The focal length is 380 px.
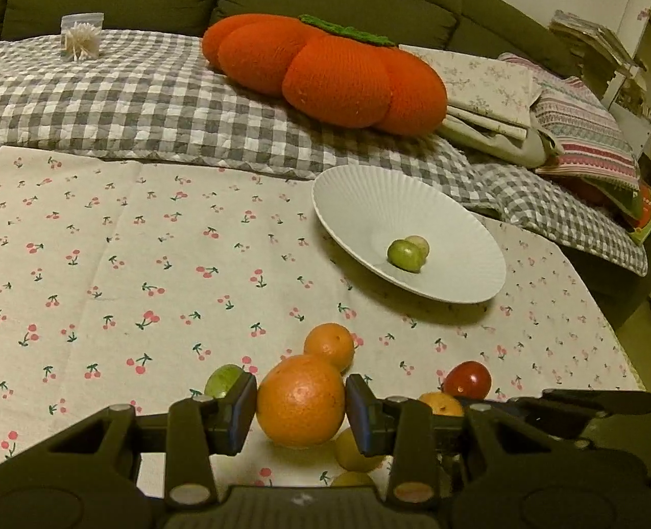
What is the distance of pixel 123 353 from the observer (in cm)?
21.5

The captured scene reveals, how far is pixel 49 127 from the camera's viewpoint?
1.068ft

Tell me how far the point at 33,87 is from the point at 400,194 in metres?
0.475

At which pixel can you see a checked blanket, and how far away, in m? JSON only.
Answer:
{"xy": [128, 98], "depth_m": 0.366}

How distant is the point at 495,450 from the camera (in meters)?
0.070

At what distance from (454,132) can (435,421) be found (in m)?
0.660

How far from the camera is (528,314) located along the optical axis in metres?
0.390

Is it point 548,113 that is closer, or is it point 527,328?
point 527,328

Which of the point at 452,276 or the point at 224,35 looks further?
the point at 224,35

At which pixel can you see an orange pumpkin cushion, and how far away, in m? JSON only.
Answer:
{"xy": [332, 72], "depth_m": 0.394}

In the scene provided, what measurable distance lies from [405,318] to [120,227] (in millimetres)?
260

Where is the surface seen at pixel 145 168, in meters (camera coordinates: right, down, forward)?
(-0.191, -0.106, 0.369)

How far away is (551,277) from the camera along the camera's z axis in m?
0.471

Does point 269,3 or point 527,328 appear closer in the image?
point 527,328

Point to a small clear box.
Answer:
[82,37]

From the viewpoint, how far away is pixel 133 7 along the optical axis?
644 mm

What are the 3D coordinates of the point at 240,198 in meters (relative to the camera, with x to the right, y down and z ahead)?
(-0.084, -0.067, 0.371)

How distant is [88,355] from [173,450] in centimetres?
17.9

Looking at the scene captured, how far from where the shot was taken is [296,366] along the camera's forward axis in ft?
0.482

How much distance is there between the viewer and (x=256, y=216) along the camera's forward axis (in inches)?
13.87
